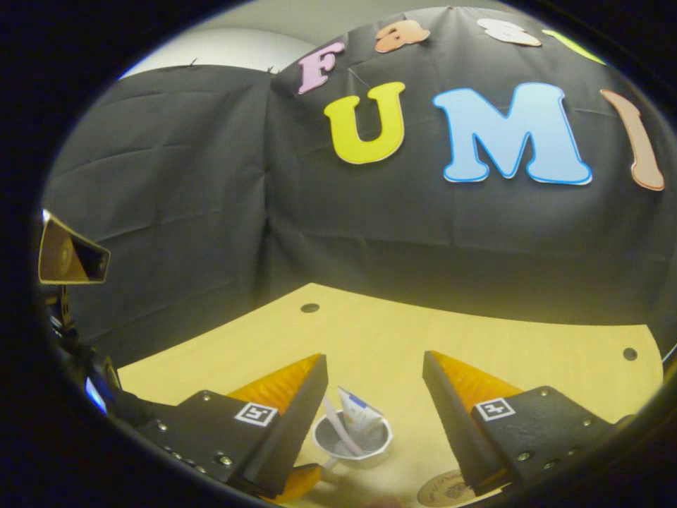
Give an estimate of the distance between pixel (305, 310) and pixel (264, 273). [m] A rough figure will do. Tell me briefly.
About 0.46 m apart.
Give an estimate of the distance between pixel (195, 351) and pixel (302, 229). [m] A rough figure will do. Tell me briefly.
About 0.61 m apart.
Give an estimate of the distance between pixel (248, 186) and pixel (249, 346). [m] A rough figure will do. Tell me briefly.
About 0.72 m apart.
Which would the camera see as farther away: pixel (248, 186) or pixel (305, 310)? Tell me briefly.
Pixel (248, 186), it's more distant.
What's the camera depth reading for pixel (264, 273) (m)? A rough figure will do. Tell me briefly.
Approximately 0.96 m.
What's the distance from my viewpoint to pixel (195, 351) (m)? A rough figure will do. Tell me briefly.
Roughly 0.40 m.
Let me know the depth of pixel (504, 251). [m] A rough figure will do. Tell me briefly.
Around 0.39 m.
